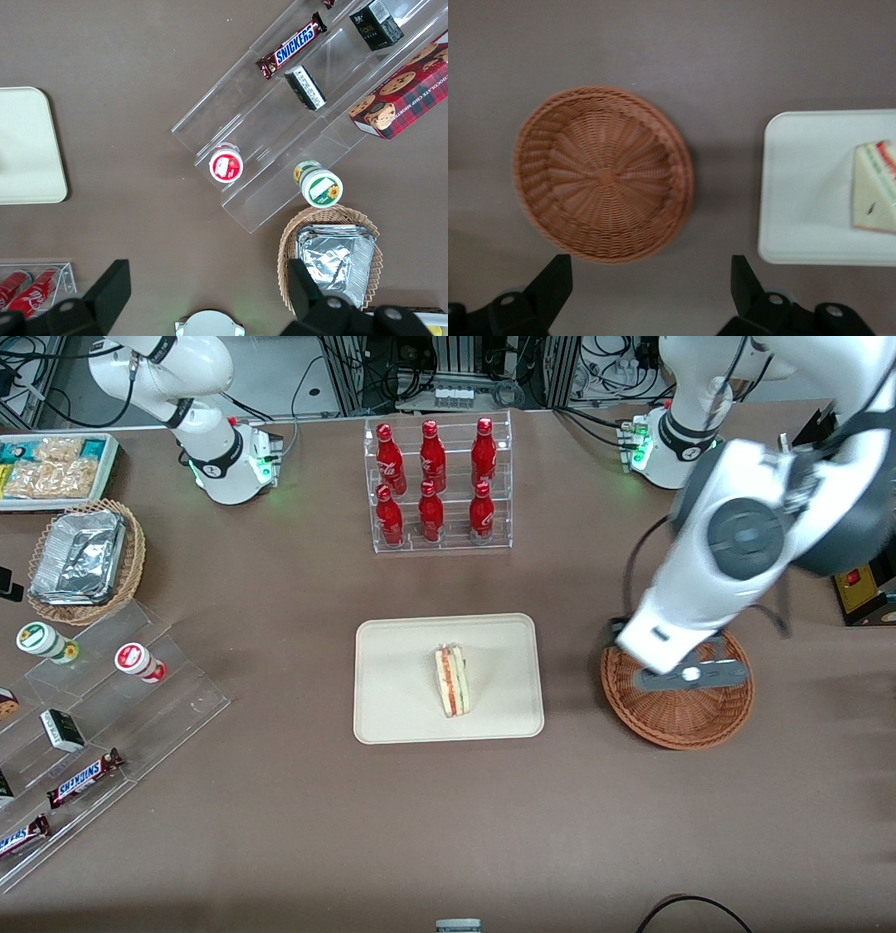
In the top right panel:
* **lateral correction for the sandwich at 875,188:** right
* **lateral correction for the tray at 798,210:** right
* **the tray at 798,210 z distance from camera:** 18.3 inches
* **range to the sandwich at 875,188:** 17.5 inches
